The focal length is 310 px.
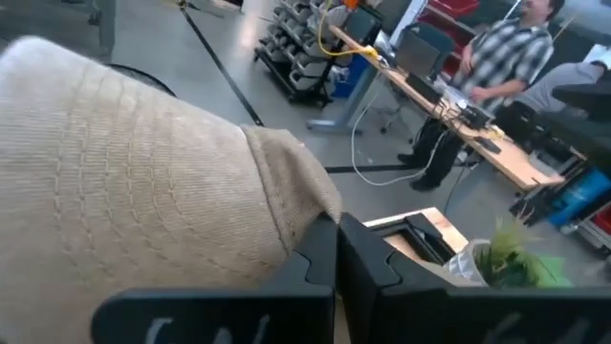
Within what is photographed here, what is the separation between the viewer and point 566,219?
3.111 meters

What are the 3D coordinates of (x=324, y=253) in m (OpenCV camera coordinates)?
(0.004, 0.019, 0.074)

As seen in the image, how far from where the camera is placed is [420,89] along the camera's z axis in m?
1.929

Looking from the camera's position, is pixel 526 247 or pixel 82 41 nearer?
pixel 526 247

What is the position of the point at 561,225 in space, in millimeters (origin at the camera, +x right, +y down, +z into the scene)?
(2626, 513, 3162)

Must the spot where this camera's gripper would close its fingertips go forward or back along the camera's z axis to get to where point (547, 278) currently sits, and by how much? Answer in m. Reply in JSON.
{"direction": "forward", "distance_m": 0.228}

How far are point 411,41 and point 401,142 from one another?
129.8 cm

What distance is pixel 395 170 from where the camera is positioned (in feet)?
9.255

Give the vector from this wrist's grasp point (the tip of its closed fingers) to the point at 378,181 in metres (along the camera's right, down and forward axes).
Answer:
(0.576, 0.028, 2.468)

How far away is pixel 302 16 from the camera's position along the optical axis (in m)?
2.926

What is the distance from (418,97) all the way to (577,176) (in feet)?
7.797

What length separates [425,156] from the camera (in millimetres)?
2935

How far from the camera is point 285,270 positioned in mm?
66

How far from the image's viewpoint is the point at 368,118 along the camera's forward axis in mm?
3462

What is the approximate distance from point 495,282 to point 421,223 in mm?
238

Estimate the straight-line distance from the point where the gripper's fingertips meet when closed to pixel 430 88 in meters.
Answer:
2.000

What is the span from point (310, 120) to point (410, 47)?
3.413 feet

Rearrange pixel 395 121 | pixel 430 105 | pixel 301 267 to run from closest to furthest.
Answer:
1. pixel 301 267
2. pixel 430 105
3. pixel 395 121

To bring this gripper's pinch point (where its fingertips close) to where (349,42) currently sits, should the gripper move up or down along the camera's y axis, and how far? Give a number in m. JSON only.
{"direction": "up", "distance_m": 1.058}

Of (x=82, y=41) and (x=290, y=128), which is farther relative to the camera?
(x=290, y=128)

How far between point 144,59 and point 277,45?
1306 millimetres

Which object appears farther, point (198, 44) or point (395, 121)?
point (395, 121)

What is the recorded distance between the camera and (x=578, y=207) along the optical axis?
9.937ft

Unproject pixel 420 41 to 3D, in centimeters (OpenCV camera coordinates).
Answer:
(79.9, -95.0, 218.3)

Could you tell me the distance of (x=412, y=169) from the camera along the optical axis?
2993 millimetres

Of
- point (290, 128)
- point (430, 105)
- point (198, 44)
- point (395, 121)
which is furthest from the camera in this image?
point (395, 121)

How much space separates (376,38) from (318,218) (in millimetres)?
2748
